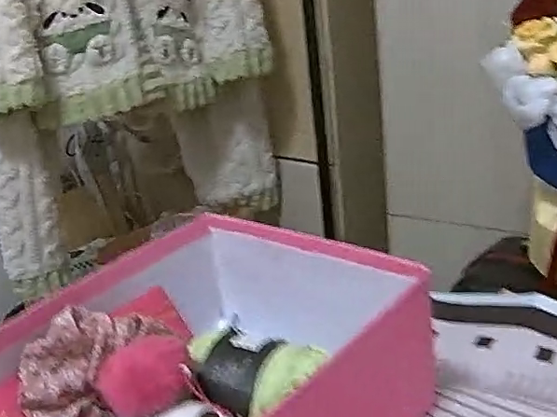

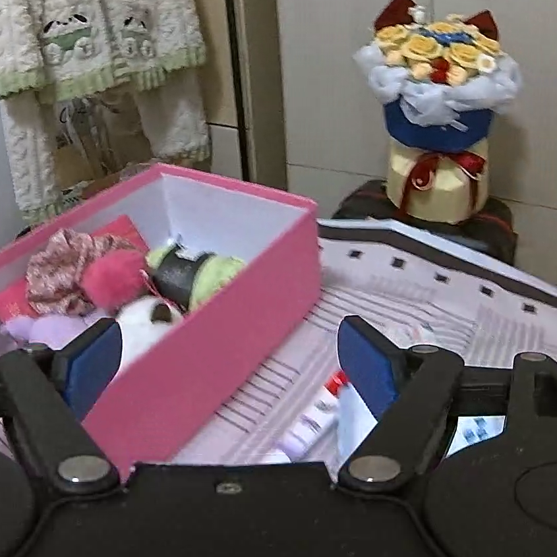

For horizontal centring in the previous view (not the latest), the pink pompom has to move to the right.
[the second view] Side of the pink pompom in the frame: left.
